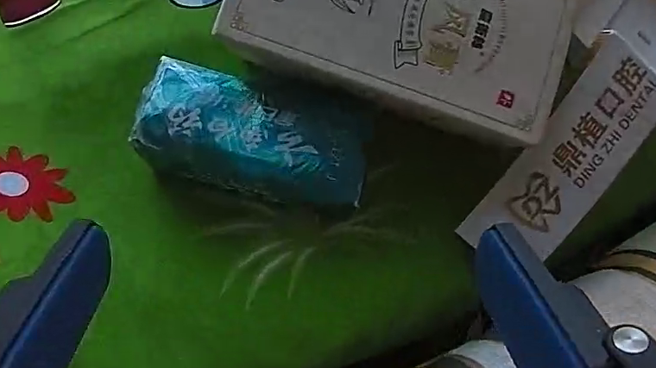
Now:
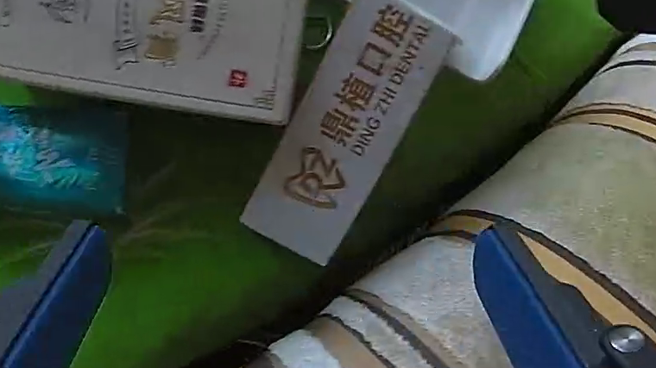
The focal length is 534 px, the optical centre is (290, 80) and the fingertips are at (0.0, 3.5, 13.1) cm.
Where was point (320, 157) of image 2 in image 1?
[545, 183]
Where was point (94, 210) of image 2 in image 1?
[329, 200]
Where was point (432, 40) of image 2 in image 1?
out of view
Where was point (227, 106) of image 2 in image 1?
[492, 123]
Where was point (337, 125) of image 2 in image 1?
[567, 156]
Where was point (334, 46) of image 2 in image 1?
[578, 84]
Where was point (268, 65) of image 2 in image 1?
[534, 92]
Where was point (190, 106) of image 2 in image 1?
[458, 116]
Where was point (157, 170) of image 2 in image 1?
[376, 169]
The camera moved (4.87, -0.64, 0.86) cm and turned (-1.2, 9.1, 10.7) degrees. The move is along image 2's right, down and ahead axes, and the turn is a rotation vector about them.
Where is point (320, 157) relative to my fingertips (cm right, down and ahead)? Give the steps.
Match in image 1: (545, 183)
Lens distortion: too large to triangulate
Estimated depth ≈ 14.8 cm
Right of the camera = (x − centre x) × depth / focal length = (320 − 290) × 14.8 / 534 = 0.8 cm
Down from the camera = (y − centre y) × depth / focal length = (157 − 80) × 14.8 / 534 = 2.1 cm
Offset = (right, down, depth) − fingertips = (0.8, 2.1, 14.8) − (0.0, 3.5, 13.1) = (0.8, -1.4, 1.7) cm
Is that point where the fingertips would close? no
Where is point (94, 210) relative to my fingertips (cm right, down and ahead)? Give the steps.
Match in image 1: (329, 200)
Lens distortion: too large to triangulate
Estimated depth ≈ 14.1 cm
Right of the camera ≈ -5.5 cm
Down from the camera ≈ 3.7 cm
Offset = (right, down, depth) − fingertips = (-5.5, 3.7, 14.1) − (0.0, 3.5, 13.1) = (-5.5, 0.2, 1.0) cm
Is that point where the fingertips would close? no
